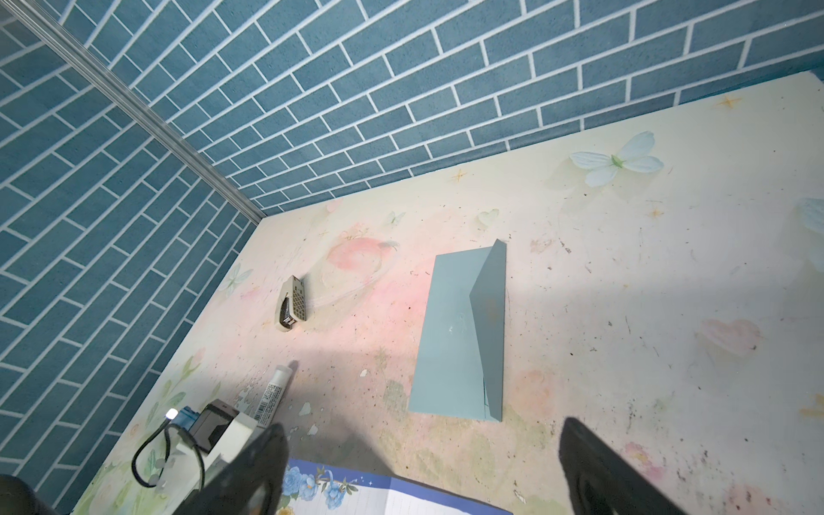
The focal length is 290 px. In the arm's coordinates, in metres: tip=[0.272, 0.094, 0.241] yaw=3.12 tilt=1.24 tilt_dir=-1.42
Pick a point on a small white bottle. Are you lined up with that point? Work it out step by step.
Small white bottle: at (270, 399)
Where the gripper would land, going straight down: (535, 504)
Offset right in the image ≈ -0.341 m
Offset up in the image ≈ 0.129 m
Image right, in the arm's axes = (cos(yaw), sin(yaw)) = (cos(3.12), sin(3.12)) = (-1.000, 0.022)
Image up, in the arm's axes = (-sin(yaw), cos(yaw)) = (-0.022, -1.000)
Move = offset right · image right + offset up · image up = -0.341 · (-1.000, 0.022) + 0.129 · (-0.022, -1.000) = (0.338, -0.137) m
New position = tip + move = (0.272, 0.094) + (0.338, -0.137) = (0.610, -0.043) m
Length of the move = √(0.338² + (-0.137)²) = 0.365 m
Lined up (within 0.02 m)? 0.365 ≥ 0.02, so no
